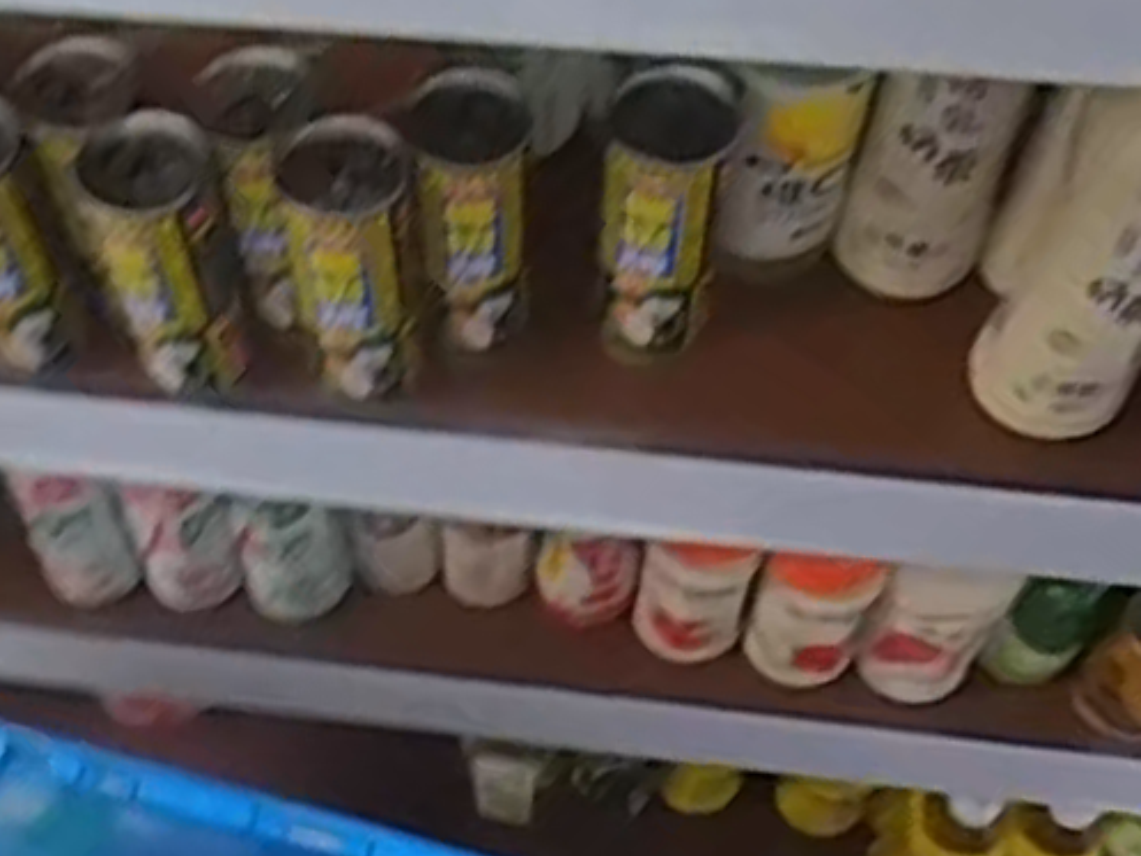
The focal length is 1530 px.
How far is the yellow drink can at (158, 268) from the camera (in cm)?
64.7
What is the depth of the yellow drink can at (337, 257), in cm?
64.1
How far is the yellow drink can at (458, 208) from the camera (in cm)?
64.6
